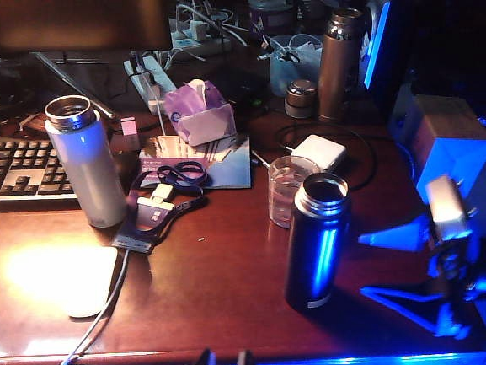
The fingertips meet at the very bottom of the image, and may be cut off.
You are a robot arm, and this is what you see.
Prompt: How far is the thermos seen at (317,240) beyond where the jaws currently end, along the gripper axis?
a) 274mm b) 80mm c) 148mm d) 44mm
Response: a) 274mm

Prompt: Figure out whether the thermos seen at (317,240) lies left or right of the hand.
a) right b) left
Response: a) right

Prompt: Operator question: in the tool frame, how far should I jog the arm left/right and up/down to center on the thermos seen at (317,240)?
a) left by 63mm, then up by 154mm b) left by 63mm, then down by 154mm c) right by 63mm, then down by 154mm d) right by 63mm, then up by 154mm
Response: c) right by 63mm, then down by 154mm

